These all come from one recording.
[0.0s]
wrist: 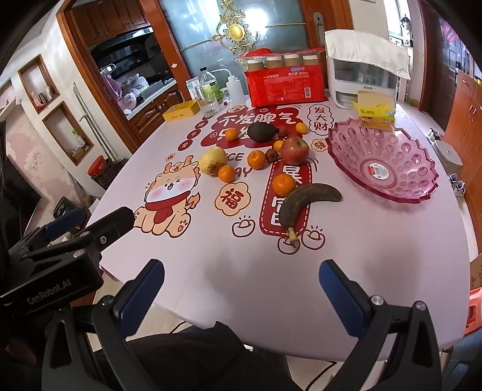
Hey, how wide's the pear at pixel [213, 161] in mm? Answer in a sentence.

For the pear at pixel [213, 161], the width is 72 millimeters.

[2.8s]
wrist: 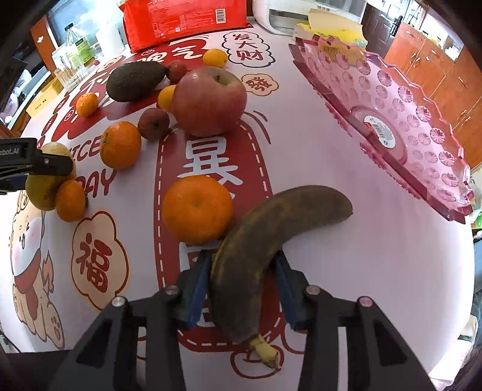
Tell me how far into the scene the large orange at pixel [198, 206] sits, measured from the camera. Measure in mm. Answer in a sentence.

The estimated depth of the large orange at pixel [198, 206] from the camera is 105 millimeters.

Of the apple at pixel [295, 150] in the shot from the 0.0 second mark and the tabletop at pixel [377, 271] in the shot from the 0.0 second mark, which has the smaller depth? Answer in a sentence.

Between the apple at pixel [295, 150] in the shot from the 0.0 second mark and the tabletop at pixel [377, 271] in the shot from the 0.0 second mark, the lens is nearest to the tabletop.

